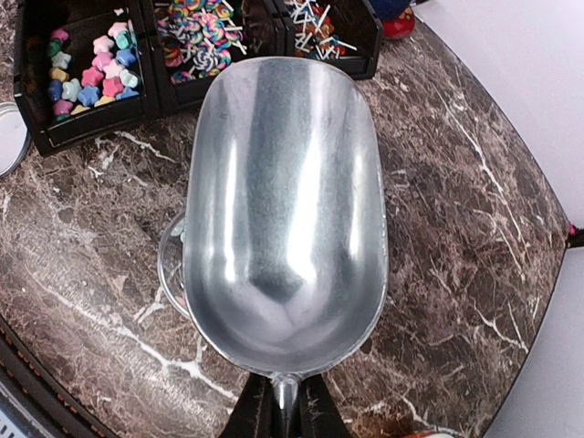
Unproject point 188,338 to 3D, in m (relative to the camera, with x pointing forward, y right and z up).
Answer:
(0.263, -0.087, -0.109)

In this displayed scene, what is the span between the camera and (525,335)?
37.6 cm

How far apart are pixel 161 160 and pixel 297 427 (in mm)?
273

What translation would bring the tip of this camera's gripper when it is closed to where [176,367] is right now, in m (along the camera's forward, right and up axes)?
(0.162, -0.099, -0.085)

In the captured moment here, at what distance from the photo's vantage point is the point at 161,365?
25.2 cm

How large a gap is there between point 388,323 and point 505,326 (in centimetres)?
22.4

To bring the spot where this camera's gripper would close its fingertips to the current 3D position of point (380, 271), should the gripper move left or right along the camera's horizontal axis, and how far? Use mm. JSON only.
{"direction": "right", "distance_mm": 28}

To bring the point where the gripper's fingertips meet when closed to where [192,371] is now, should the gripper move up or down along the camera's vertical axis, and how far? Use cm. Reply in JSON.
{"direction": "down", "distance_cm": 8.9}

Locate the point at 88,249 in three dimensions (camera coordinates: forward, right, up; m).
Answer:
(0.252, -0.182, -0.028)

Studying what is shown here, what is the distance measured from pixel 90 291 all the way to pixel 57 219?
3.03 inches

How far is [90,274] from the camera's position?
24.9 centimetres

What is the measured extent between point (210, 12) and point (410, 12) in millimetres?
304

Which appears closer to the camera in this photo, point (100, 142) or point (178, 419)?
point (178, 419)

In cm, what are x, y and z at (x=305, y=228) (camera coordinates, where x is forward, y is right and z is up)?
(9.0, 0.6, -0.3)

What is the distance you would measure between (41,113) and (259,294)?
0.26 meters

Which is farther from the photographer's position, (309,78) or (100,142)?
(100,142)

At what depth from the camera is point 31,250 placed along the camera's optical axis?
0.23 metres

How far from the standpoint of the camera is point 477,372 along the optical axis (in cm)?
34.0

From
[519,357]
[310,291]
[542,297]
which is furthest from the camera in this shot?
[542,297]

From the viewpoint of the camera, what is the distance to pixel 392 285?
32.4cm

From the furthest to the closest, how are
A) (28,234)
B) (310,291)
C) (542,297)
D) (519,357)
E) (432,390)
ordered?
(542,297)
(519,357)
(432,390)
(28,234)
(310,291)

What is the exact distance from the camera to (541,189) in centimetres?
44.0

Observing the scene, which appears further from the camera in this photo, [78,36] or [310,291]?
[78,36]

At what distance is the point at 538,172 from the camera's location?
1.462 ft

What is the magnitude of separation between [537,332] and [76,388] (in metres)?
0.66

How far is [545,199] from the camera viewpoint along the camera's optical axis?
439 millimetres

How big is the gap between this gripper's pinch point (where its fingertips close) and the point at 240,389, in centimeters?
20.9
